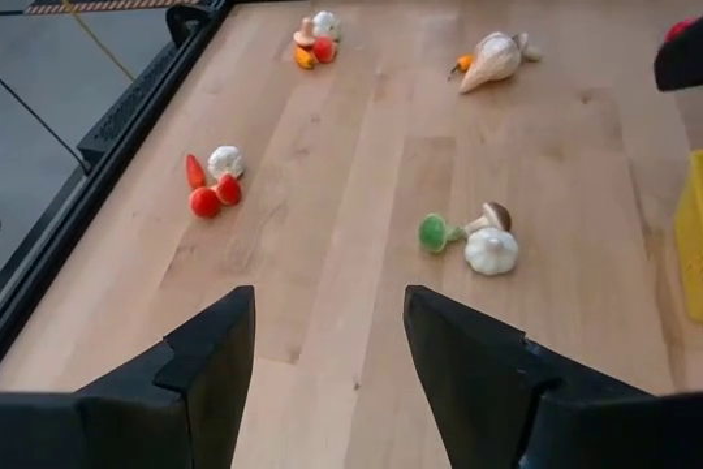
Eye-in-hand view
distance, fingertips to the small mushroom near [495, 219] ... 0.259 meters
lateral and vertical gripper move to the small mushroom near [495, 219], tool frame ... Right 0.144 meters, then down 0.041 meters
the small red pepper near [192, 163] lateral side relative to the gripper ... Left
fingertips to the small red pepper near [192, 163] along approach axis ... 0.358 meters
